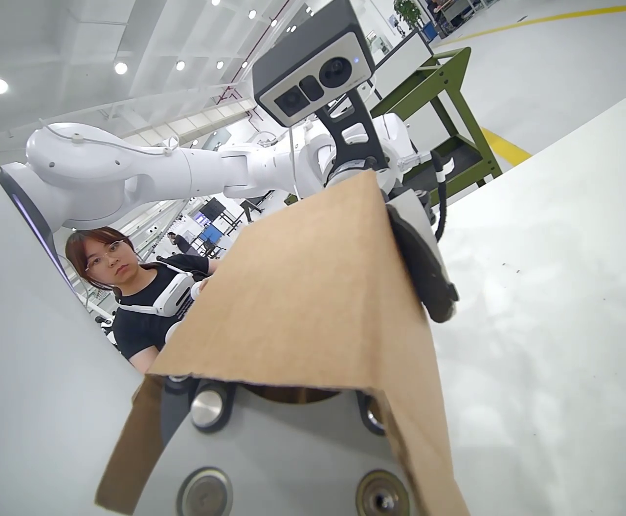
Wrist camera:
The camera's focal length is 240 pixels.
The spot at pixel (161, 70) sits 3.787 m from the camera.
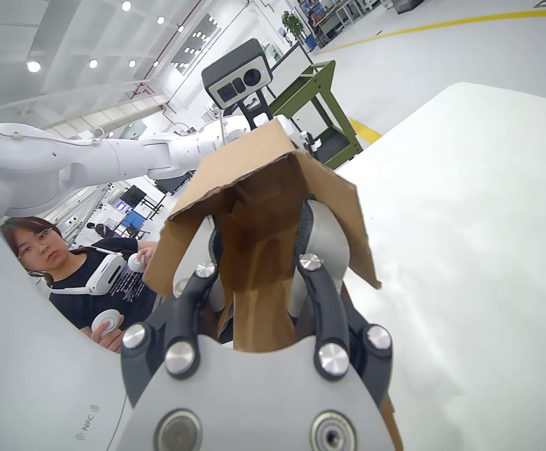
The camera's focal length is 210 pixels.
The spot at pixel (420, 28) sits 2.020 m from the camera.
